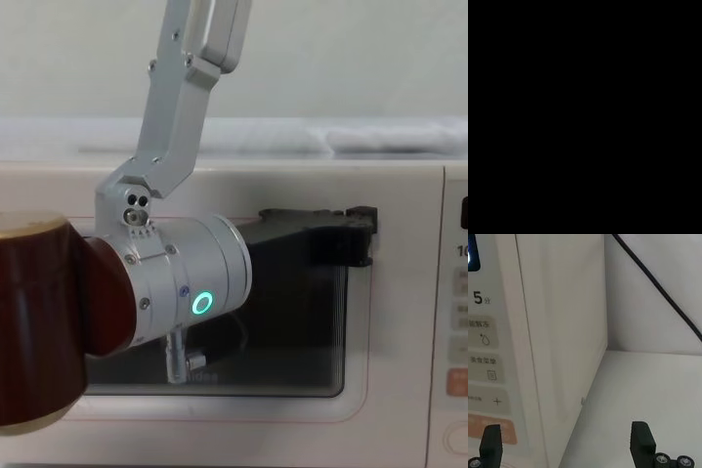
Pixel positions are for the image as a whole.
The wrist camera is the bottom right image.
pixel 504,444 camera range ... 24.2 cm
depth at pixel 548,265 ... 23.9 cm
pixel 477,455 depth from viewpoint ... 25.6 cm
